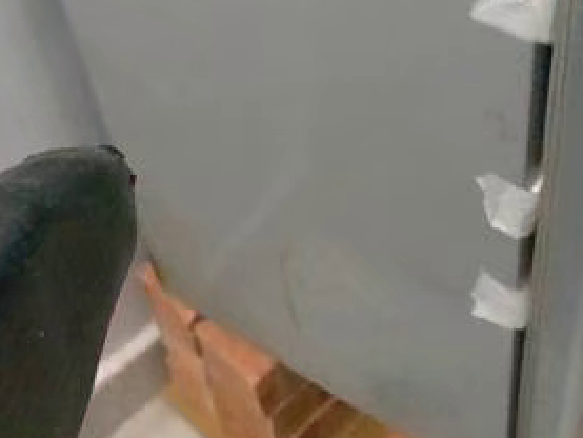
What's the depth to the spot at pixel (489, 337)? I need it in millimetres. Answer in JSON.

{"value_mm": 528}

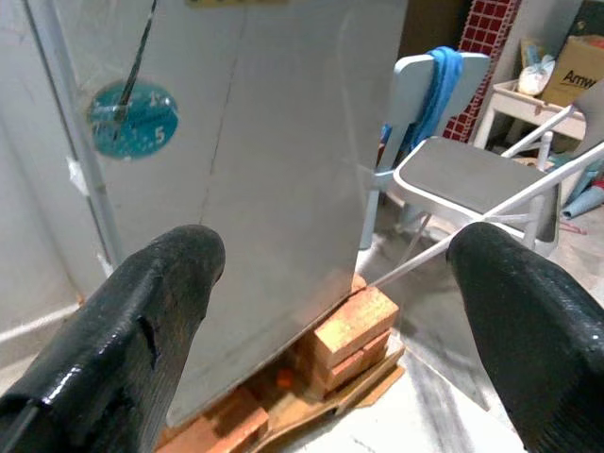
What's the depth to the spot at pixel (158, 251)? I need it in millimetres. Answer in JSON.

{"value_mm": 76}

